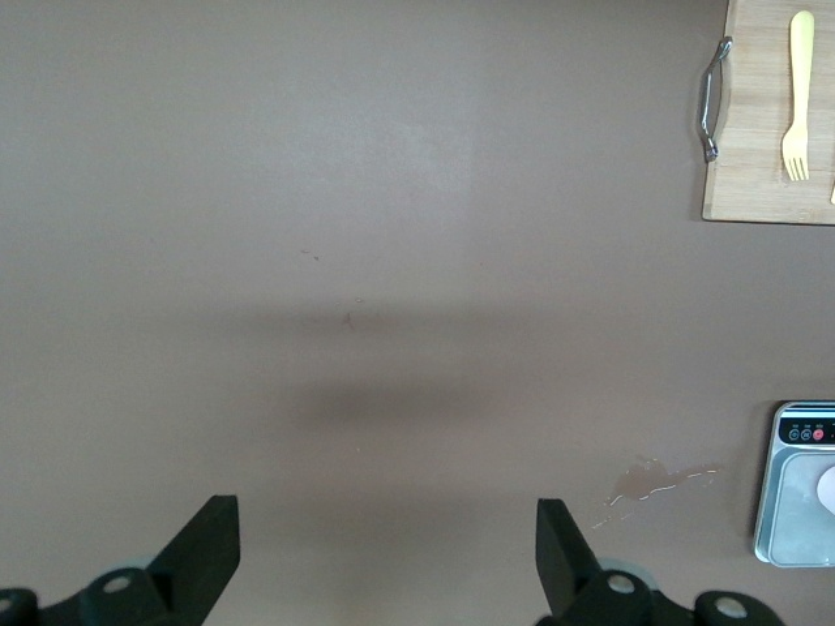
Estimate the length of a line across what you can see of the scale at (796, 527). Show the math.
Real size ≈ 19.7 cm
Opposite edges: (794, 402), (794, 566)
Size in the image = 566 − 402 = 164 px
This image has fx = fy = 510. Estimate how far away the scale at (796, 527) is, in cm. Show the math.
Distance from the camera = focal length × real size ÷ size in the image = 510 × 19.7 ÷ 164 = 61.3 cm
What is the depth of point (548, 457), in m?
0.58
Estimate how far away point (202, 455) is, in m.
0.55
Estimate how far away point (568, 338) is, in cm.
55.6
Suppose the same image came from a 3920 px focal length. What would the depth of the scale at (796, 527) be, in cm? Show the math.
Distance from the camera = focal length × real size ÷ size in the image = 3920 × 19.7 ÷ 164 = 470.9 cm
